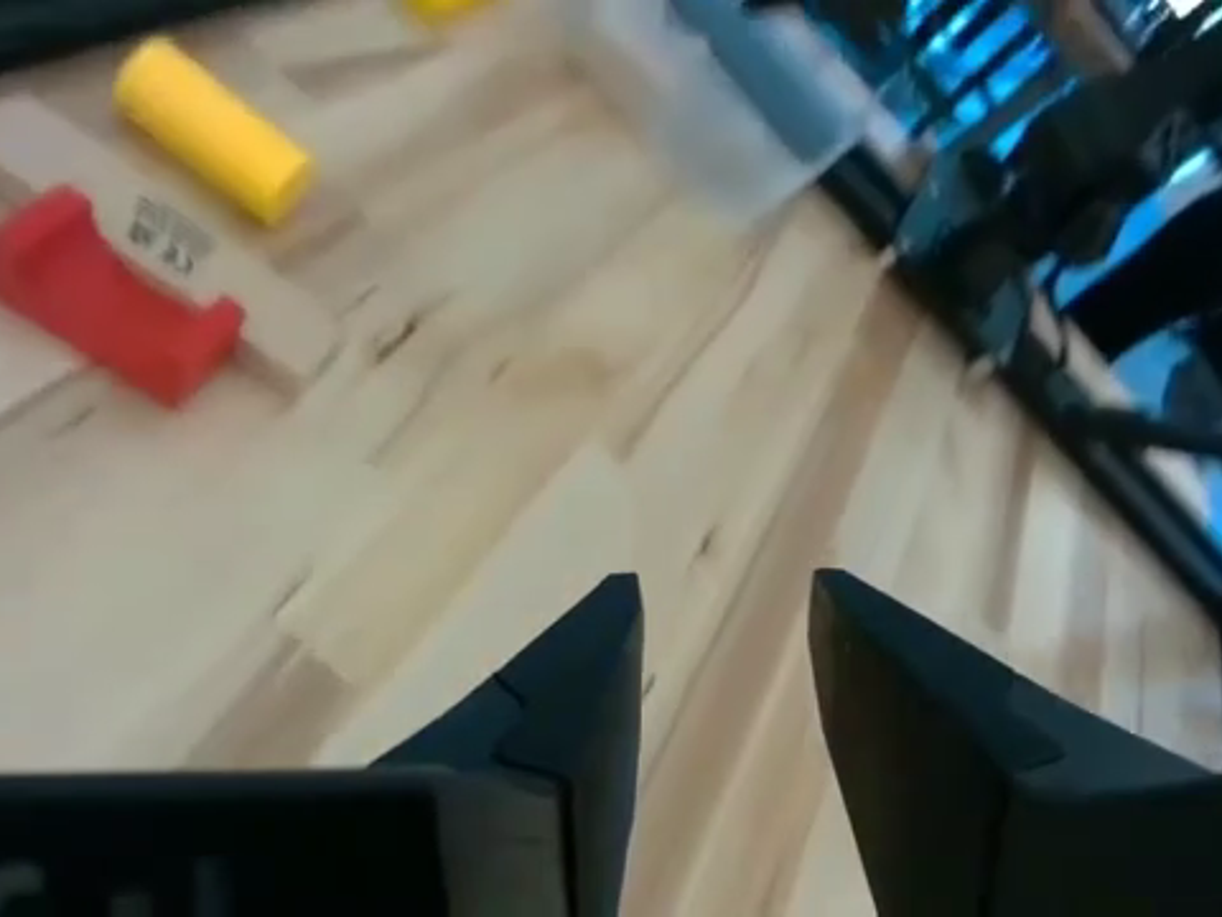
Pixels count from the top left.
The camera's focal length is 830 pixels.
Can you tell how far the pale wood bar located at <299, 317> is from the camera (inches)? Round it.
11 in
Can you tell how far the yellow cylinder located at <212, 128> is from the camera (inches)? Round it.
11 in
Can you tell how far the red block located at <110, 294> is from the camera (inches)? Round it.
10 in
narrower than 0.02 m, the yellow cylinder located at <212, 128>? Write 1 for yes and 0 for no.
0
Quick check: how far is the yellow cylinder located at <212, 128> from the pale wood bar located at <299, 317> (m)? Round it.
0.07 m
